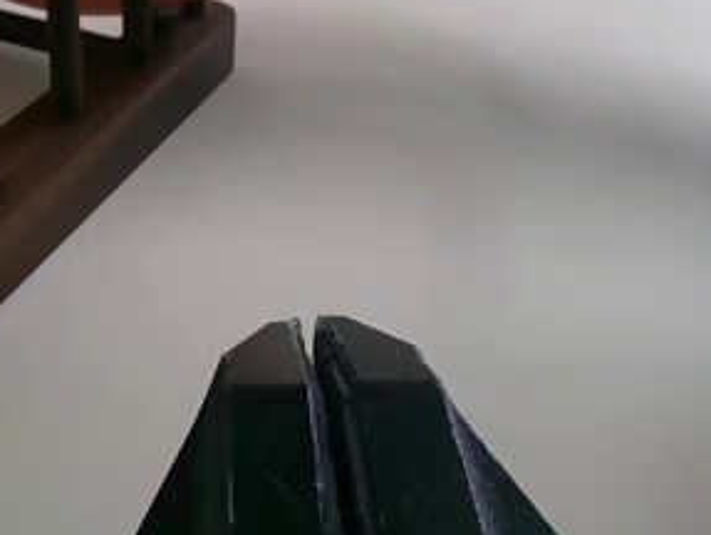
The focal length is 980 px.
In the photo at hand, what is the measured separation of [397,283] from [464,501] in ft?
0.52

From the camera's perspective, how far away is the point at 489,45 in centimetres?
34.6

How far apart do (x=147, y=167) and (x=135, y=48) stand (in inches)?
1.35

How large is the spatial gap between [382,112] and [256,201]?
0.212 feet

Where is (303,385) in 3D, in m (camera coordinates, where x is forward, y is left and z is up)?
(0.081, 0.004, -0.010)

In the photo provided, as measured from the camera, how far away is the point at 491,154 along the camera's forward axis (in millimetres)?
285

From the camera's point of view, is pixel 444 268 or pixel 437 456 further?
pixel 444 268

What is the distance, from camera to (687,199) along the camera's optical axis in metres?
0.28

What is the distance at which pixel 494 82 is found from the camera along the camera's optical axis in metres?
0.32

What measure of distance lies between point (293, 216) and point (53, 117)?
6.5 centimetres

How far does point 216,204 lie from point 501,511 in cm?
18.3

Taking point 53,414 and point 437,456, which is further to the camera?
point 53,414

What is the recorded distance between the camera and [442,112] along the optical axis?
0.987 ft

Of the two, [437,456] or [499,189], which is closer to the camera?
[437,456]

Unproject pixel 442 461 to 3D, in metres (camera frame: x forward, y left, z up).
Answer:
(0.074, -0.006, -0.014)

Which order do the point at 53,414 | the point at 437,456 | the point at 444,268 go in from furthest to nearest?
1. the point at 444,268
2. the point at 53,414
3. the point at 437,456

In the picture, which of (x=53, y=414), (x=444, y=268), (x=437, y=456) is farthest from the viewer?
(x=444, y=268)

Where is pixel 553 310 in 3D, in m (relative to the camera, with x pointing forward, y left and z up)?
(0.229, -0.044, -0.010)

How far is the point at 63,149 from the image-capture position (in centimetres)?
22.5

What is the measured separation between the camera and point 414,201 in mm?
259

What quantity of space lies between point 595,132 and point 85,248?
0.530 feet

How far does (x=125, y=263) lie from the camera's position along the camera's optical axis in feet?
0.73

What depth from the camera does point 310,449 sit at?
0.07 m
